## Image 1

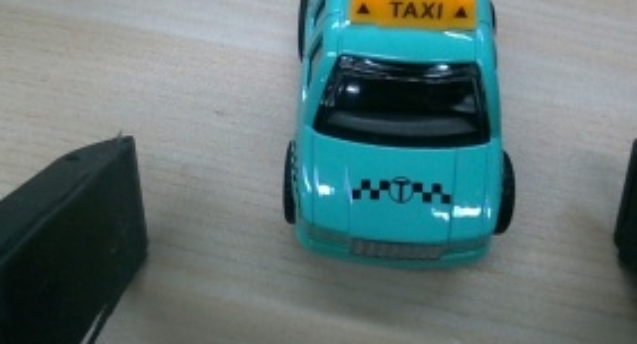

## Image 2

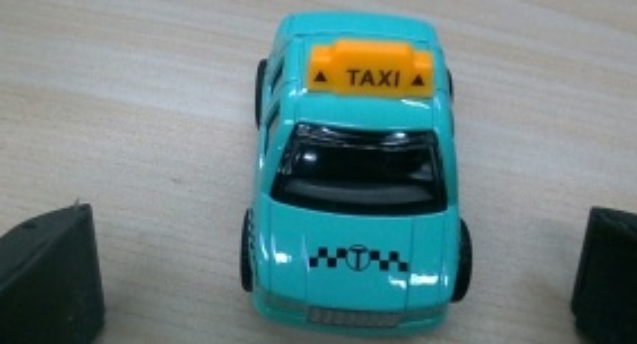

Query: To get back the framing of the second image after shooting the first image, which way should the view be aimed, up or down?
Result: Up
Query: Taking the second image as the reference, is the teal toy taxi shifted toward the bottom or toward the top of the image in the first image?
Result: Toward the top
